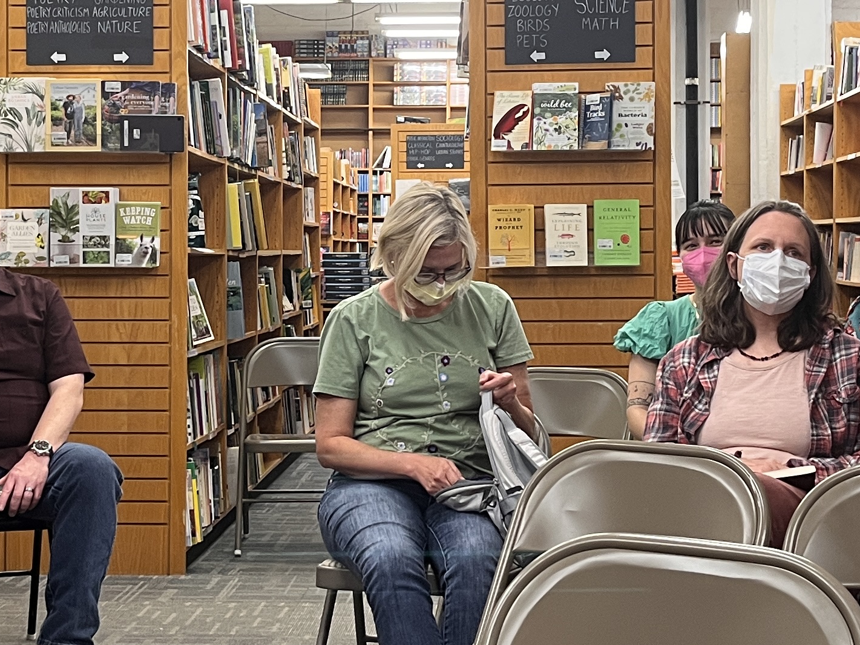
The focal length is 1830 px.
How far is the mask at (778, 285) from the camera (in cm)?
348.0
